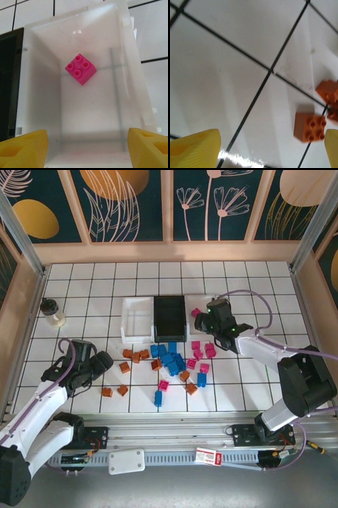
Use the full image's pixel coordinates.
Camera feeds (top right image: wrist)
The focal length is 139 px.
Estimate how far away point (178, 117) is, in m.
0.12
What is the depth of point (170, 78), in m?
0.12
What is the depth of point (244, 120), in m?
0.15
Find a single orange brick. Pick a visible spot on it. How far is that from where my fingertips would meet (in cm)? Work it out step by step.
Where the fingertips would meet: at (272, 135), depth ≈ 9.4 cm
Single orange brick: at (310, 126), depth ≈ 15.7 cm
Forward = object depth − fingertip depth = 15.7 − 9.4 = 6.3 cm
Right of the fingertips ≈ 4.4 cm
Down from the fingertips ≈ 1.4 cm
Total distance = √(forward² + right² + down²) = √(6.3² + 4.4² + 1.4²) = 7.8 cm
